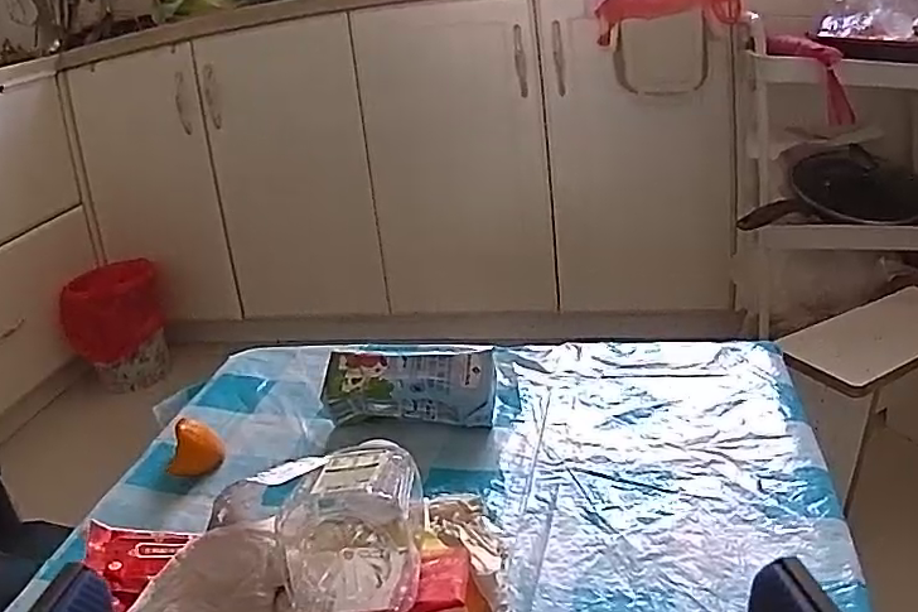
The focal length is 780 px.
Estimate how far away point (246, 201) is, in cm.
167.5
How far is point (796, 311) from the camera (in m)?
1.27
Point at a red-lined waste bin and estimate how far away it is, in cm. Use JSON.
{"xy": [111, 317], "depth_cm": 161.6}
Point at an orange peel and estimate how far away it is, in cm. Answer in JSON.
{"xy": [193, 451], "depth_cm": 55.0}
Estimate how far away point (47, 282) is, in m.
1.62
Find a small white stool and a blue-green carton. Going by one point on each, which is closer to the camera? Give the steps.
Small white stool: pixel (890, 367), depth ≈ 89.1 cm
Blue-green carton: pixel (411, 386), depth ≈ 56.0 cm
Comparison: 56.0 < 89.1
Closer: blue-green carton
